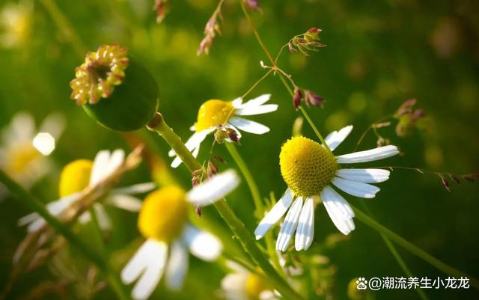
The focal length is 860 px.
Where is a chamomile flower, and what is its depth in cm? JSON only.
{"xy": [319, 185], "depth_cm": 12.7}
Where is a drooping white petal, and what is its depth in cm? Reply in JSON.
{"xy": [368, 155], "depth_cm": 12.5}
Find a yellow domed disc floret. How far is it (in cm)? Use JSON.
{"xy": [306, 166], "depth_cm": 12.4}
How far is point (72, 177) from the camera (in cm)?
15.1
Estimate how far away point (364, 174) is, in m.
0.12
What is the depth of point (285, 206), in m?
0.12
